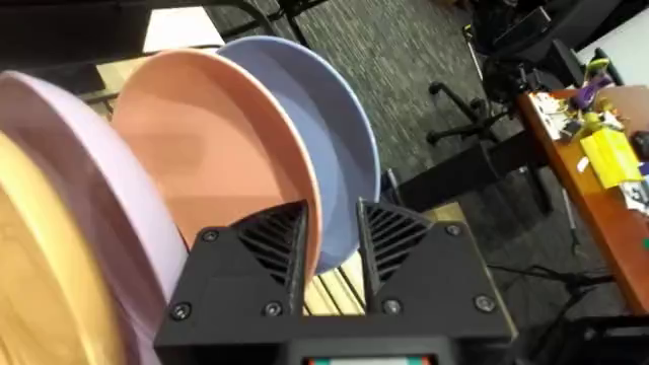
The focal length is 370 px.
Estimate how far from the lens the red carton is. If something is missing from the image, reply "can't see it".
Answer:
can't see it
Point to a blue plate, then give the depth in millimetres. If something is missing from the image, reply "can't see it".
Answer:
[330, 133], 257 mm
